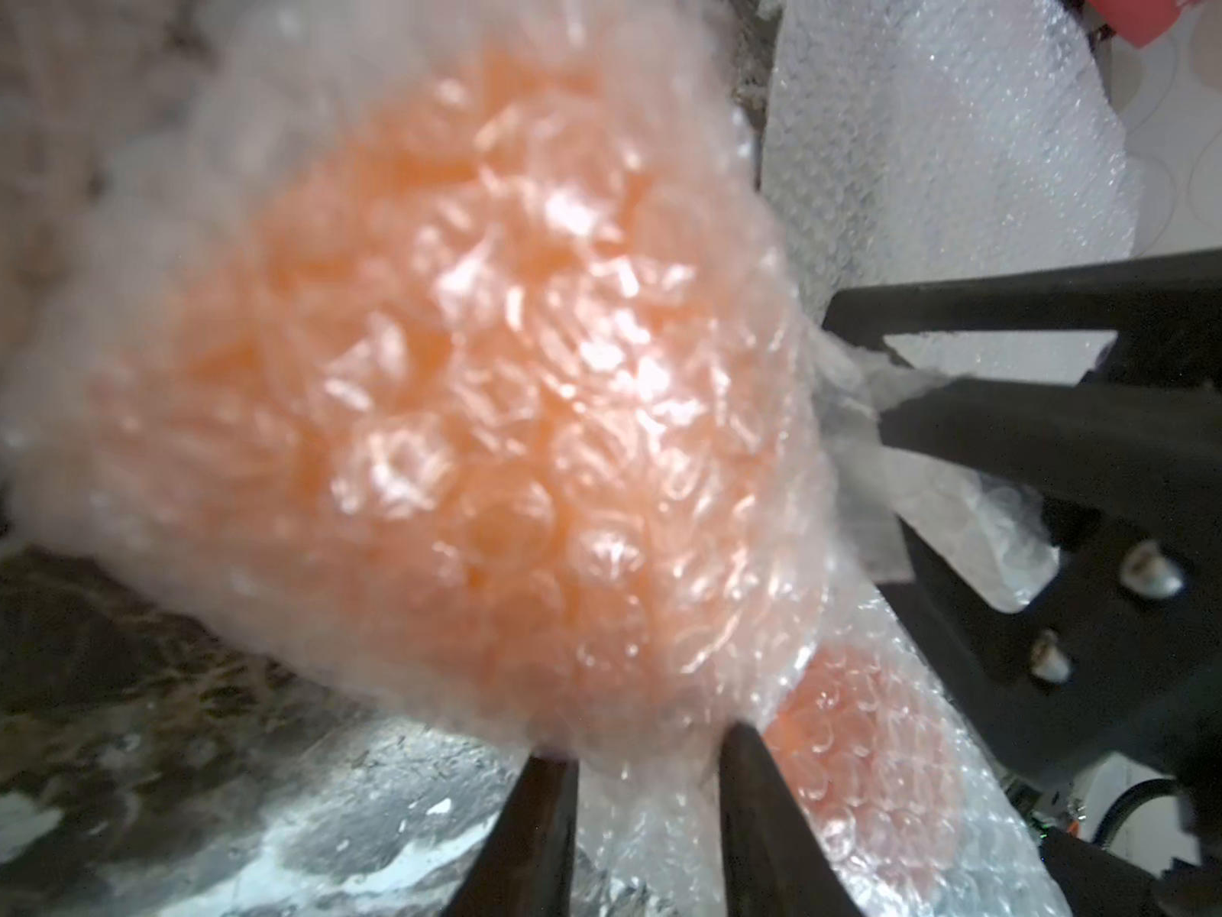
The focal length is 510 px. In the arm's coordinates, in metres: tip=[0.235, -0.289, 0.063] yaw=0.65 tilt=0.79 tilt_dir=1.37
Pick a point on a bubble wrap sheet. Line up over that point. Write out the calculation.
Bubble wrap sheet: at (944, 141)
Going straight down, the gripper lands at: (528, 664)
Error right in the picture ≈ 0.208 m
Error up in the picture ≈ 0.196 m
Picture right, in the arm's axes = (cos(yaw), sin(yaw)) = (cos(0.65), sin(0.65)) = (0.796, 0.605)
Picture up, in the arm's axes = (-sin(yaw), cos(yaw)) = (-0.605, 0.796)
Move = error right × picture right + error up × picture up = 0.208 × (0.796, 0.605) + 0.196 × (-0.605, 0.796) = (0.047, 0.282) m
New position = tip + move = (0.235, -0.289) + (0.047, 0.282) = (0.282, -0.007) m
Distance to move = √(0.047² + 0.282²) = 0.286 m
Lined up already (within 0.02 m)? 0.286 ≥ 0.02, so no
